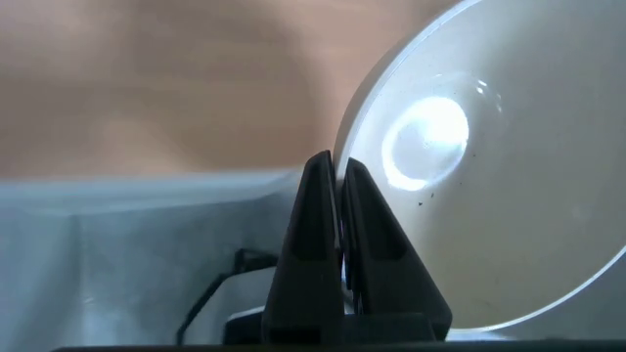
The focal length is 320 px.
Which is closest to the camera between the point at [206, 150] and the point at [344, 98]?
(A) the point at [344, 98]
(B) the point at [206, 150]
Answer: (B) the point at [206, 150]
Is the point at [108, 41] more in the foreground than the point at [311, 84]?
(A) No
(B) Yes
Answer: (B) Yes
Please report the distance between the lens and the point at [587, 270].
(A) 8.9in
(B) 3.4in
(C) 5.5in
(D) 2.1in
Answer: (C) 5.5in
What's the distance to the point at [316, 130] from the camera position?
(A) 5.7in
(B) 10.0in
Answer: (B) 10.0in
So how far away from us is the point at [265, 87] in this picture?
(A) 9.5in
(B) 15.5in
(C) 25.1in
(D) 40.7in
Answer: (A) 9.5in
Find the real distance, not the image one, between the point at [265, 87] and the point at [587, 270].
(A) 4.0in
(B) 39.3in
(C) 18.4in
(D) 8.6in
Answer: (D) 8.6in
